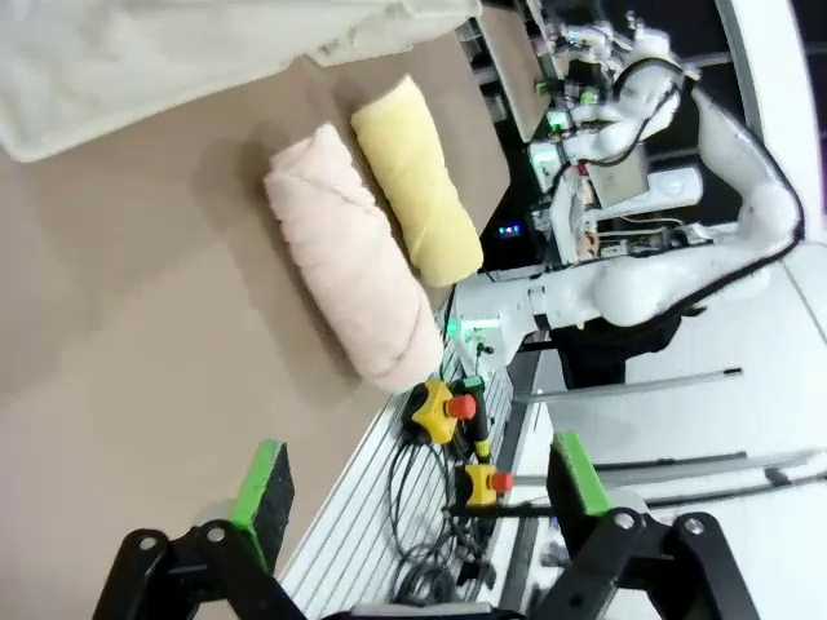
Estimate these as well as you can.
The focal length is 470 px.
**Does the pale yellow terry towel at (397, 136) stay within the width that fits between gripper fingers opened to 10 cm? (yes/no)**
yes

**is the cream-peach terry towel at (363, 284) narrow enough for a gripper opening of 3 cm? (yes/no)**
no

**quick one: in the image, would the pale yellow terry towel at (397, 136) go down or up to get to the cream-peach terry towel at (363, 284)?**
down

